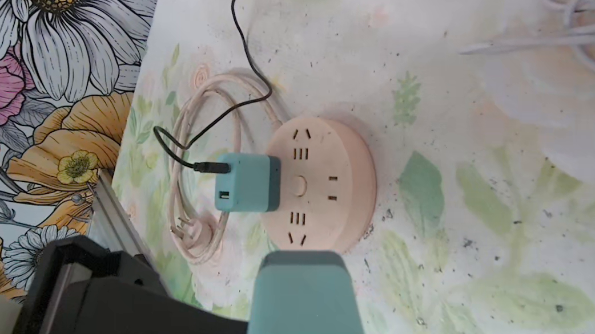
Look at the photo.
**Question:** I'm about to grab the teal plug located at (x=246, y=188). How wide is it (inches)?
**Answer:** 1.9

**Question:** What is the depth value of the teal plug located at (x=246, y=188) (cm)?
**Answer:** 27.9

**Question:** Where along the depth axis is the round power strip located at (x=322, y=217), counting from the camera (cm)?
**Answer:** 27.2

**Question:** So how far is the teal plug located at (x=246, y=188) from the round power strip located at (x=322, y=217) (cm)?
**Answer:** 5.9

